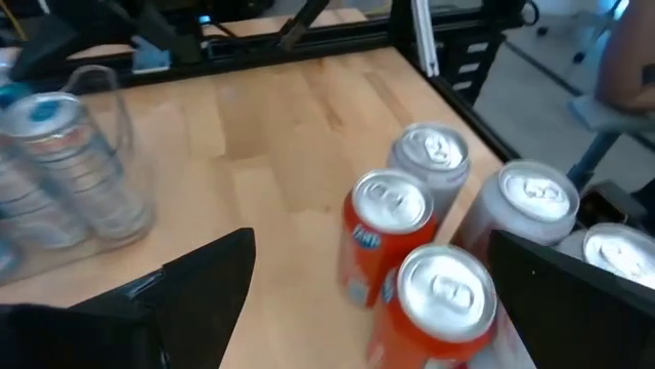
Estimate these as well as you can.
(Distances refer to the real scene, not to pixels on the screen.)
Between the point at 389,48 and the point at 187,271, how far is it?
61.0 cm
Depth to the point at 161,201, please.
36.3 cm
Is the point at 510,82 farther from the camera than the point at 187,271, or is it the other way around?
the point at 510,82
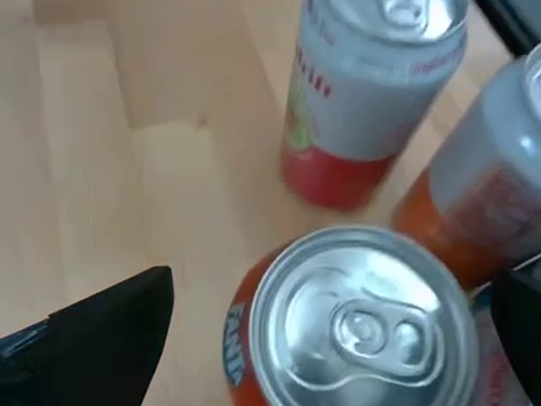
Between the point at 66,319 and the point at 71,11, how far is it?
29.7 cm
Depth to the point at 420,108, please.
17.0 cm
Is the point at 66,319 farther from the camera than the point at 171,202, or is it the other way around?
the point at 171,202
